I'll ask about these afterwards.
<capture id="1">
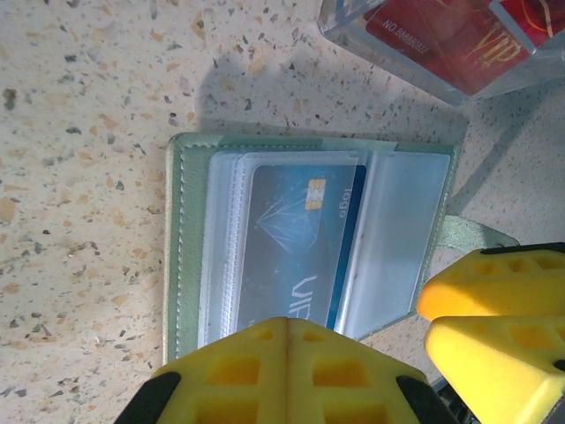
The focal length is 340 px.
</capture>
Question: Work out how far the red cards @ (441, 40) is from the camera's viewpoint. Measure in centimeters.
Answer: 12

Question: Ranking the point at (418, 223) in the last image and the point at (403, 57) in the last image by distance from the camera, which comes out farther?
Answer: point at (418, 223) in the last image

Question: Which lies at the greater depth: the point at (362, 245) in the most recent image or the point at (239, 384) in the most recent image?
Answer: point at (362, 245) in the most recent image

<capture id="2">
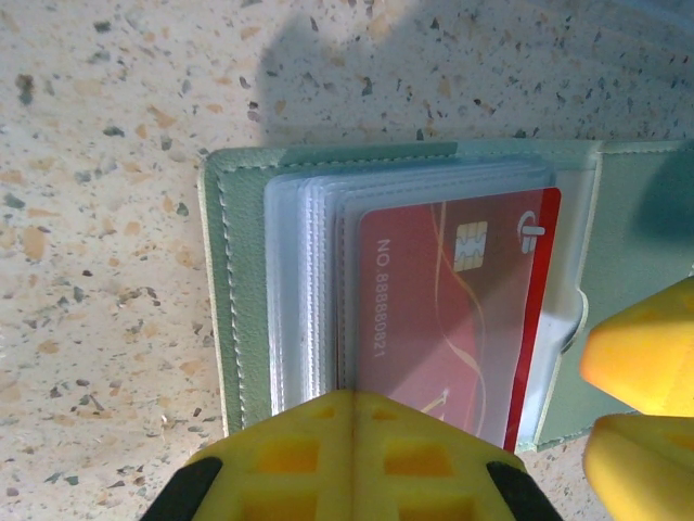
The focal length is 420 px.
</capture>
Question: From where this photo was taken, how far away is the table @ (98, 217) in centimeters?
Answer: 7

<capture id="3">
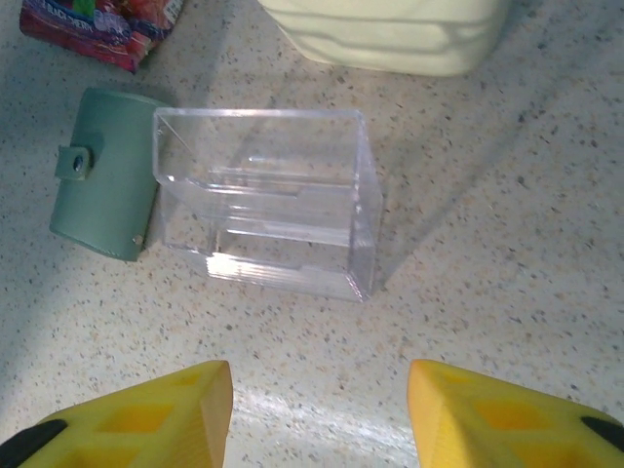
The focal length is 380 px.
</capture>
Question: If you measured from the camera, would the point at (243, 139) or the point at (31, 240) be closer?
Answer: point at (243, 139)

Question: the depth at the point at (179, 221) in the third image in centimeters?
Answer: 25

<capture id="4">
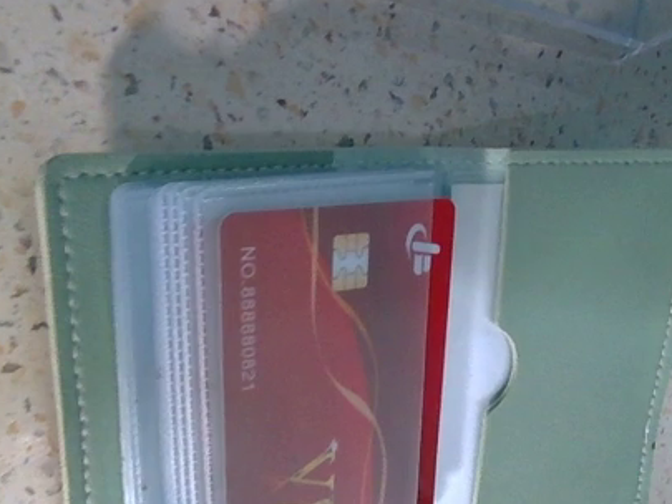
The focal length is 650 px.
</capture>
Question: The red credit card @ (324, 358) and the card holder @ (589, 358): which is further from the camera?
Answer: card holder

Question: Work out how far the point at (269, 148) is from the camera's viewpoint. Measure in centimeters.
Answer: 13

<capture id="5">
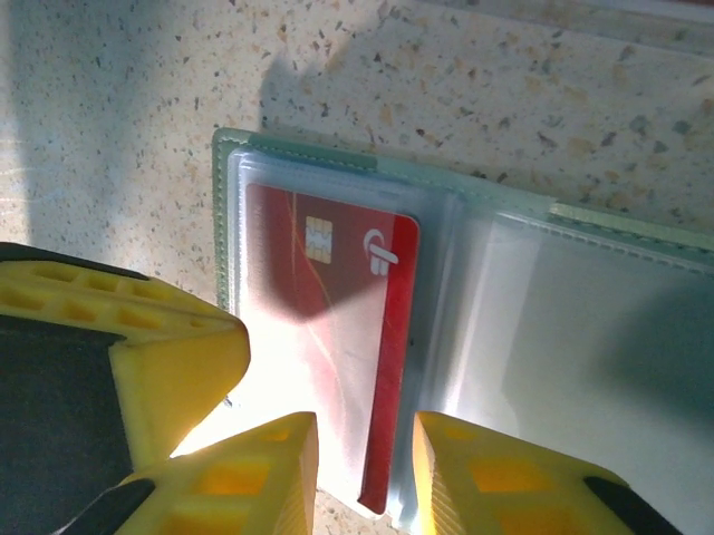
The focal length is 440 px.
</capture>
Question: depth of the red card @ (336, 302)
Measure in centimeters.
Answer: 11

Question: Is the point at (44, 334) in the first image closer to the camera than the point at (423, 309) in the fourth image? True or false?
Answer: True

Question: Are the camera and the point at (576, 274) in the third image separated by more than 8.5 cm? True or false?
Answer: True

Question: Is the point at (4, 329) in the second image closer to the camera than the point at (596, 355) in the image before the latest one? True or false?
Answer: True

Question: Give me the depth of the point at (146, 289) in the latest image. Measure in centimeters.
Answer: 12

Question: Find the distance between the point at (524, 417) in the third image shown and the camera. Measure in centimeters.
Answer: 7

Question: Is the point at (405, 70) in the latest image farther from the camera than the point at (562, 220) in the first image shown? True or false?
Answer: False

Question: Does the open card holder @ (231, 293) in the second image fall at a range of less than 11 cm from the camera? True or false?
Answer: True

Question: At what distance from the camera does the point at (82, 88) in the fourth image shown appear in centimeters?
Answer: 11

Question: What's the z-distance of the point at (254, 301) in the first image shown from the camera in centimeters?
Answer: 12

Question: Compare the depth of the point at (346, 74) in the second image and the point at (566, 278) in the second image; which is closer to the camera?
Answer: point at (346, 74) in the second image

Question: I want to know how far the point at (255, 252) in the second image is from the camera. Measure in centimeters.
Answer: 8

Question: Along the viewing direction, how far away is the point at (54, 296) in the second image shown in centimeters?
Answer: 7

